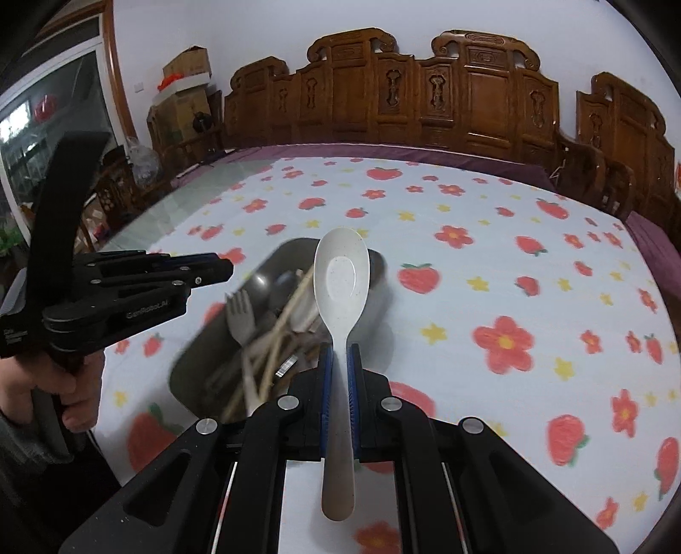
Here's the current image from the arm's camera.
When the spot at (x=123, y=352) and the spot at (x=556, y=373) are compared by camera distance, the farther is the spot at (x=123, y=352).
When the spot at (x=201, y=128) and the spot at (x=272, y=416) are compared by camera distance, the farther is the spot at (x=201, y=128).
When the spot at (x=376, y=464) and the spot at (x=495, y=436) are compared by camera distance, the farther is the spot at (x=376, y=464).
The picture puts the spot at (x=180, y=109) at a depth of 129.3 cm.
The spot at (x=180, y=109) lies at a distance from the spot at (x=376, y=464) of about 214.3 cm.
